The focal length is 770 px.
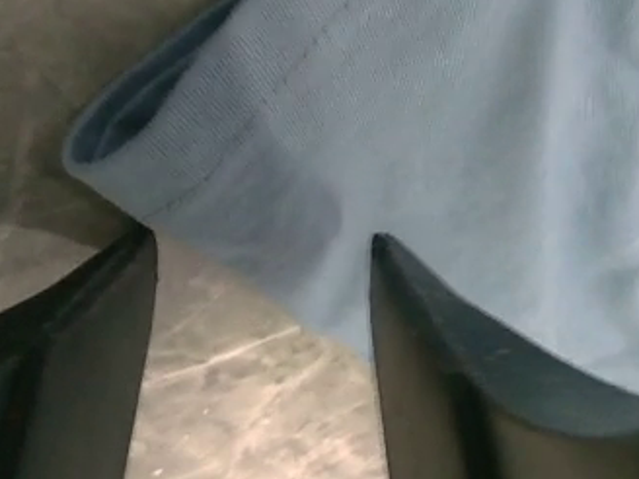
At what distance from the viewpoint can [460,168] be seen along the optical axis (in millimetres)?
173

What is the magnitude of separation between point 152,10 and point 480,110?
0.253ft

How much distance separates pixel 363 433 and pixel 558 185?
119mm

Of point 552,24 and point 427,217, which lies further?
point 427,217

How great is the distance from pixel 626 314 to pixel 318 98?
0.174 metres

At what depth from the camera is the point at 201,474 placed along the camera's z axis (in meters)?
0.232

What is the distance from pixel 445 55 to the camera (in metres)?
0.146

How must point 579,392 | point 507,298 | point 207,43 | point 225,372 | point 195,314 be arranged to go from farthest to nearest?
point 507,298
point 225,372
point 195,314
point 207,43
point 579,392

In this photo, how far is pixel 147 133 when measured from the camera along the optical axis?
0.122 metres

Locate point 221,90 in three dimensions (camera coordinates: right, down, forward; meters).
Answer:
(-0.016, -0.025, 0.124)

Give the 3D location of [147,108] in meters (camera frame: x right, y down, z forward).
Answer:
(-0.028, -0.022, 0.122)

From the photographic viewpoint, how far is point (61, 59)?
0.113 metres

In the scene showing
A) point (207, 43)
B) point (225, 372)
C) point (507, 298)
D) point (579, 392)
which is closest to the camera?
point (579, 392)

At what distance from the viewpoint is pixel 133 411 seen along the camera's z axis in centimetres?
13.4

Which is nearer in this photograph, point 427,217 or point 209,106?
point 209,106

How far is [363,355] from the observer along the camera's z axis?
216mm

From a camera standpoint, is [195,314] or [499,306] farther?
[499,306]

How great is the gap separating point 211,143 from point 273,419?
0.123 meters

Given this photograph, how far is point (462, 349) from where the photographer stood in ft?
0.297

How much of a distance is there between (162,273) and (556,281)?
12.5cm

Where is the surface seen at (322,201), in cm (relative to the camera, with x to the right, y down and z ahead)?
(0.0, -0.8, 15.9)

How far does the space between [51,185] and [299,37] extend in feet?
0.162

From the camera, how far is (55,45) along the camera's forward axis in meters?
0.111
